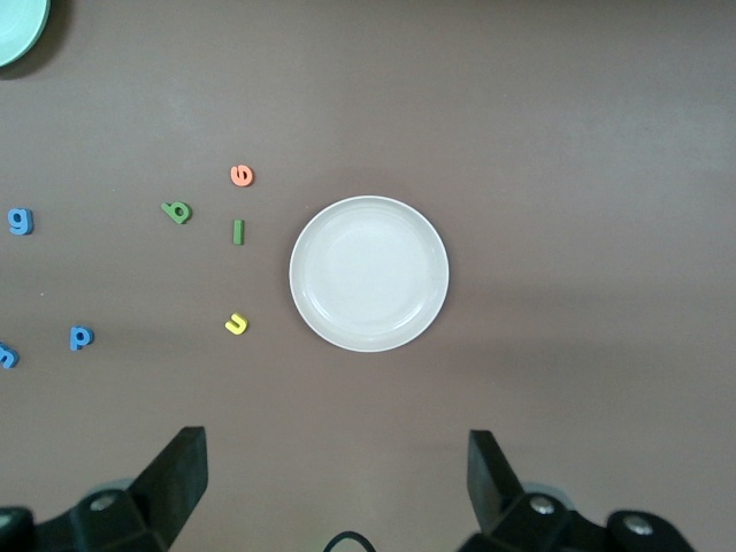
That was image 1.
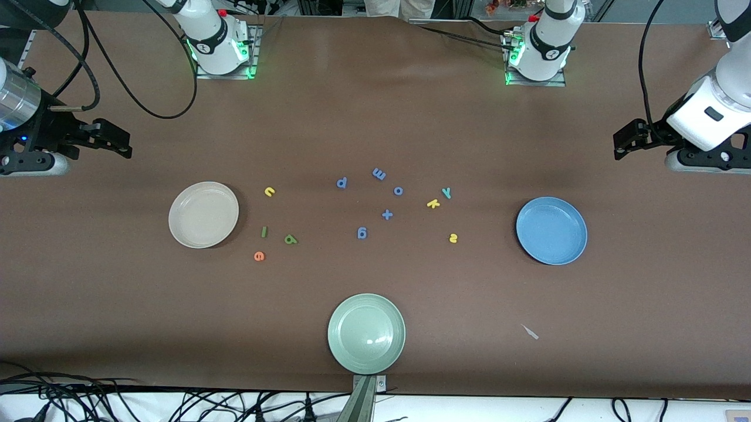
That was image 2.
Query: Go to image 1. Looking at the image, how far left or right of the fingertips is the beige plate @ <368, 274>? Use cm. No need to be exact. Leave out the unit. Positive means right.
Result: 1
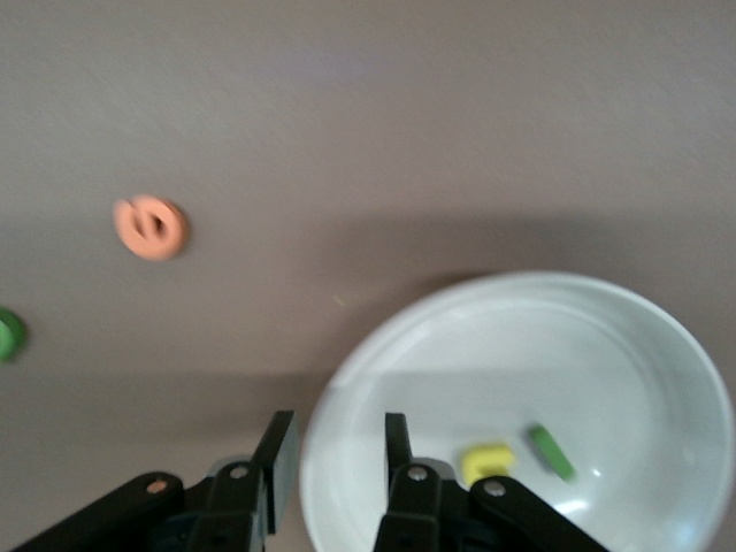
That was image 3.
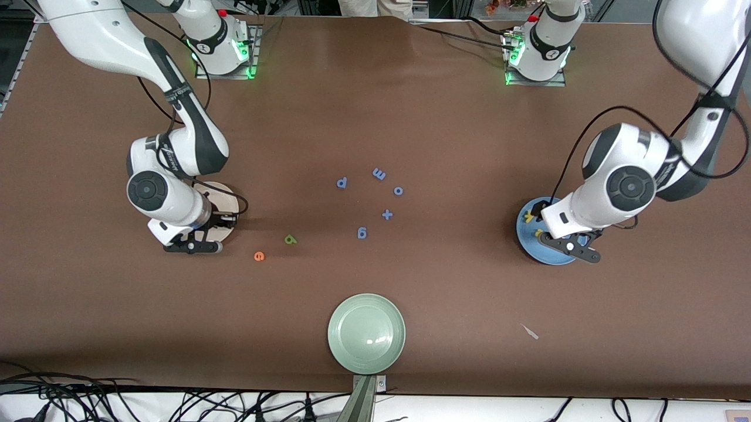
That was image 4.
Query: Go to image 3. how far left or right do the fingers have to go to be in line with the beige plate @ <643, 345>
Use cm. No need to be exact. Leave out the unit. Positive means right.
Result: 14
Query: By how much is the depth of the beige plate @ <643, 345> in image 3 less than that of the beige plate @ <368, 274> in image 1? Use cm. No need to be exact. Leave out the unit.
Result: 38
